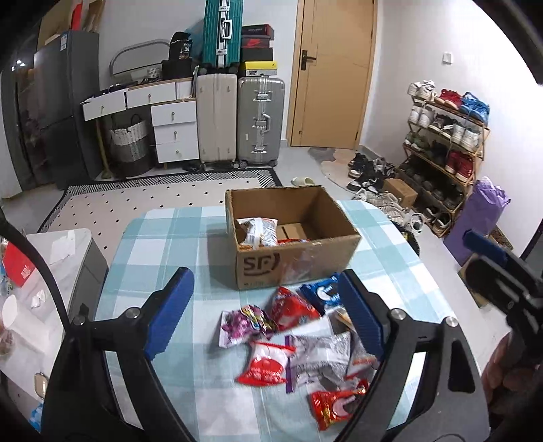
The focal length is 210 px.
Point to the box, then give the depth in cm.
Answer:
(295, 258), 36.3 cm

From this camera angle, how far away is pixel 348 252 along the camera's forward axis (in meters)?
0.388

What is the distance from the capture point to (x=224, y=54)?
1.303 m

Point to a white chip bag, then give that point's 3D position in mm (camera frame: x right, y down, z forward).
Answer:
(258, 231), at (-17, 30, 437)

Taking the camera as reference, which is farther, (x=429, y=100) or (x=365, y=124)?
(x=365, y=124)

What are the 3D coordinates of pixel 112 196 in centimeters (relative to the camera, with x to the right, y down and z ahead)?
(-137.0, -18.2, 150.7)

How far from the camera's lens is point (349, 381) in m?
0.238

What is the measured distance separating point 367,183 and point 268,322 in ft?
5.976

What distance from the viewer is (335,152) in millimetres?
2504

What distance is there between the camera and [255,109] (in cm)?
157.6

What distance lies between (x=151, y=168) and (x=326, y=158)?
6.231 ft

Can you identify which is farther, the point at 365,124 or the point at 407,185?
the point at 365,124

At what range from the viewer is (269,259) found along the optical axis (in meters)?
0.350

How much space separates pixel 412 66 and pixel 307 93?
1.360 meters

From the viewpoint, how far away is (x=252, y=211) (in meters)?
0.504

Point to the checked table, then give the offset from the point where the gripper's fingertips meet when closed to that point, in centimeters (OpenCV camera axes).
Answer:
(163,238), offset (-26.7, 2.0, 36.9)

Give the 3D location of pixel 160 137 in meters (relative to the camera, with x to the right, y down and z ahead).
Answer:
(-0.945, -0.708, 1.614)

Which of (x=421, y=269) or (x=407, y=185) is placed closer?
(x=421, y=269)

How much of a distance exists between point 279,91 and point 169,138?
1.027 meters

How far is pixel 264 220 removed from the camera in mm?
468
